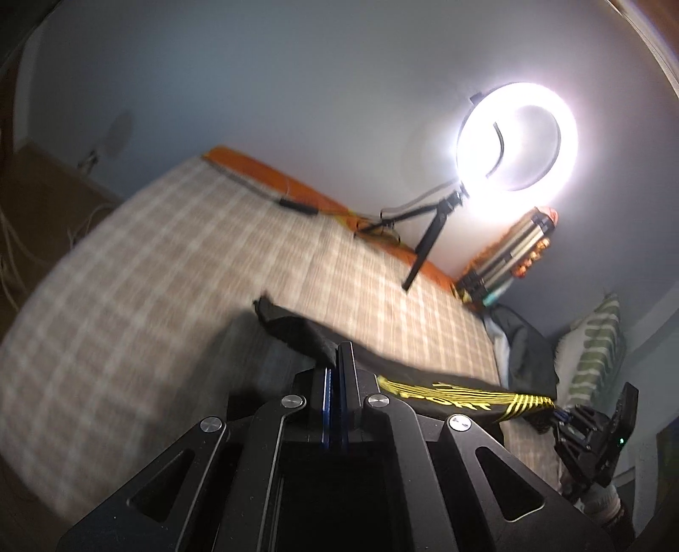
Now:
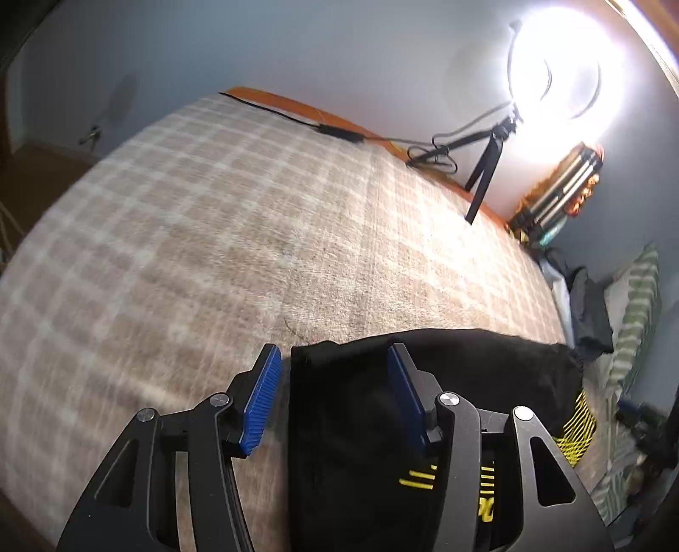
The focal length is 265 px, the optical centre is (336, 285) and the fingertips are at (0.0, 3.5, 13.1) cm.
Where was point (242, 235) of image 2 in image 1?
[205, 310]
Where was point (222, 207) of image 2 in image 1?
[192, 285]
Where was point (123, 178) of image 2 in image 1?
[120, 248]
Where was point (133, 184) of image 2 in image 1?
[128, 255]
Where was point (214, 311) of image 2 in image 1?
[185, 361]
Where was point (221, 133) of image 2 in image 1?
[196, 209]
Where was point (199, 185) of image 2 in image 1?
[176, 264]
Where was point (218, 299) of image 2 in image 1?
[187, 354]
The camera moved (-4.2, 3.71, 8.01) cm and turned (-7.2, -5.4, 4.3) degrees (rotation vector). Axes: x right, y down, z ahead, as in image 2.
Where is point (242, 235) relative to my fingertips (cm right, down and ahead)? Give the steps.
Same point in image 1: (205, 310)
Lens distortion: too large to triangulate
Depth by eye ≈ 17.5 cm
Right of the camera ≈ -6.6 cm
Down from the camera ≈ -3.6 cm
Offset = (right, down, depth) − fingertips = (-6.6, -3.6, 17.5) − (0.0, 3.5, 13.1) = (-6.6, -7.1, 4.4) cm
Between the fingers? no
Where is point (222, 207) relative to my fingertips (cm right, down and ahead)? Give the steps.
Same point in image 1: (192, 285)
Lens distortion: too large to triangulate
Depth by eye ≈ 18.0 cm
Right of the camera ≈ -8.6 cm
Down from the camera ≈ -5.9 cm
Offset = (right, down, depth) − fingertips = (-8.6, -5.9, 18.0) − (0.0, 3.5, 13.1) = (-8.6, -9.4, 4.9) cm
Between the fingers? no
